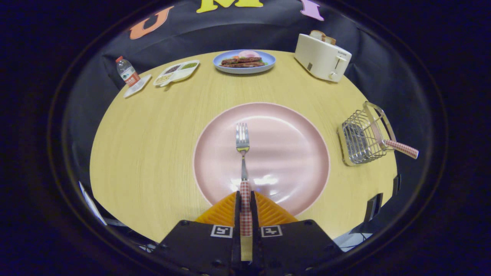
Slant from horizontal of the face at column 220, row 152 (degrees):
6
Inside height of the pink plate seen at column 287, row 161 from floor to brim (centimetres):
2
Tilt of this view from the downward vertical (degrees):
27
